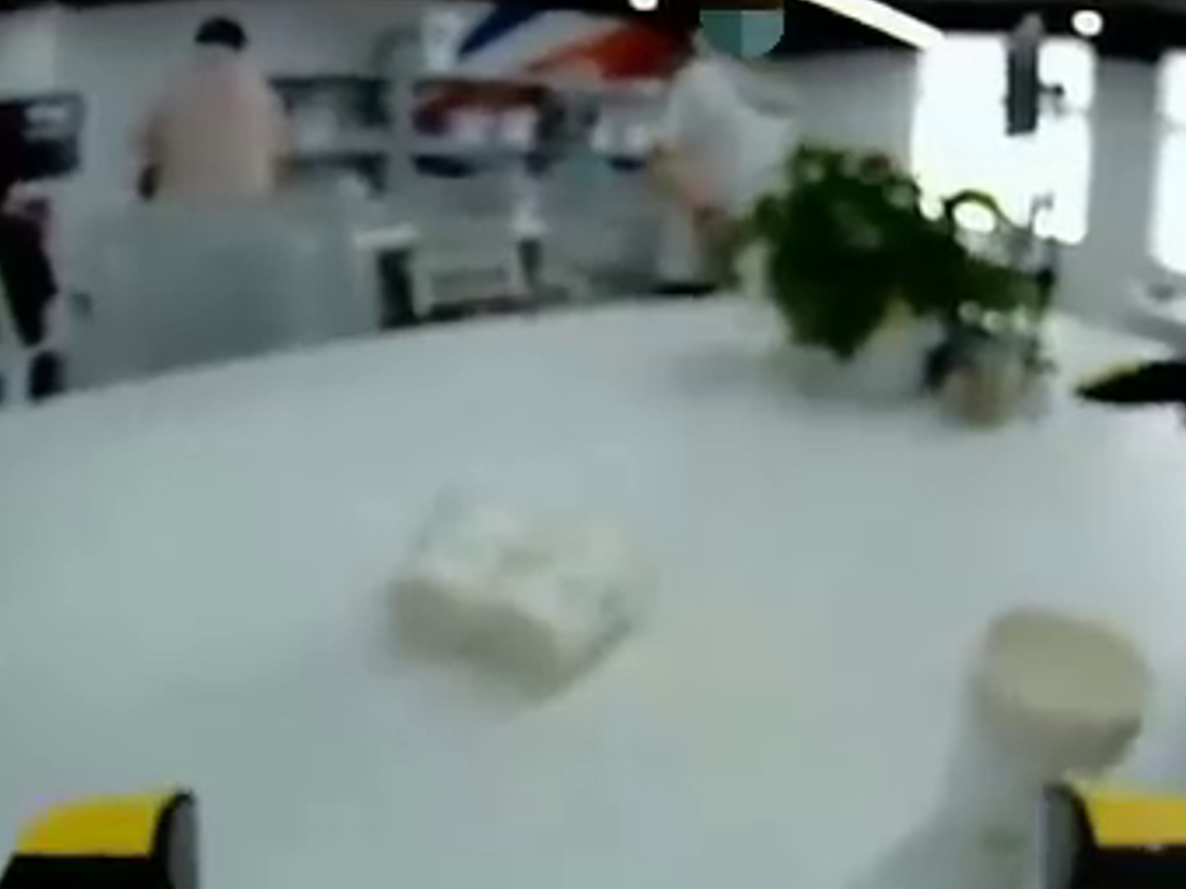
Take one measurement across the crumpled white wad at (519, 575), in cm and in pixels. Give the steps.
Real size ≈ 9.1 cm
Endpoints: (498, 680), (532, 519)
Size in the image = √((532 − 498)² + (680 − 519)²) = 165 px
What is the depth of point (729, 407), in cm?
81.9
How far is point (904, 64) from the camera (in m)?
5.20
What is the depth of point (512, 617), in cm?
36.0
